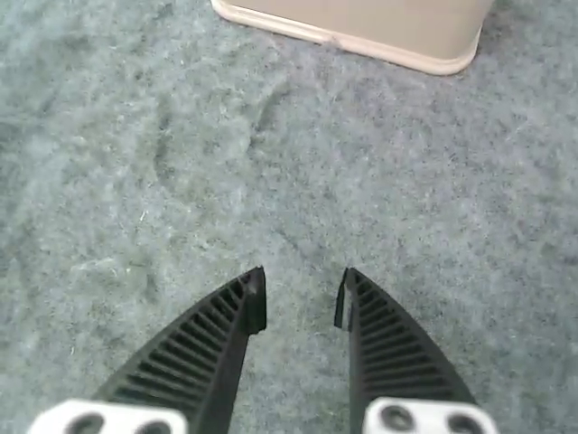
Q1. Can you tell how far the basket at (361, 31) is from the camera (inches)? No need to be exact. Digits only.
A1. 8

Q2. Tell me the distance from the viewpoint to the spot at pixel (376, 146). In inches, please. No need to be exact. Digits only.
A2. 7

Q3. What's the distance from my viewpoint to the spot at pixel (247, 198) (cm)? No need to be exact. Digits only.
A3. 18

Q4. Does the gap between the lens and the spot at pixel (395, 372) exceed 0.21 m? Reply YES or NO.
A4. NO.

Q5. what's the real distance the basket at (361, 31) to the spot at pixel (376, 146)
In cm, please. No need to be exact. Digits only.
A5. 6

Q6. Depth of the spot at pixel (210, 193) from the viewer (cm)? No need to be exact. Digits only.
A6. 18

